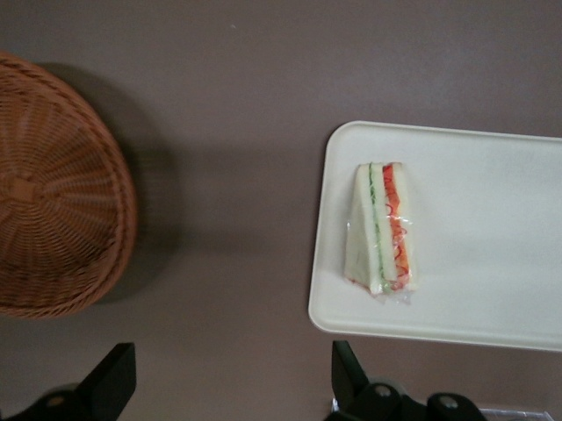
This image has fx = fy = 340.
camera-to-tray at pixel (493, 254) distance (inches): 16
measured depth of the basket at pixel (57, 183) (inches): 15
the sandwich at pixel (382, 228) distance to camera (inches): 14
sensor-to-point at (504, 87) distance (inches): 14
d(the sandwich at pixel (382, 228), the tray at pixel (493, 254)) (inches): 6
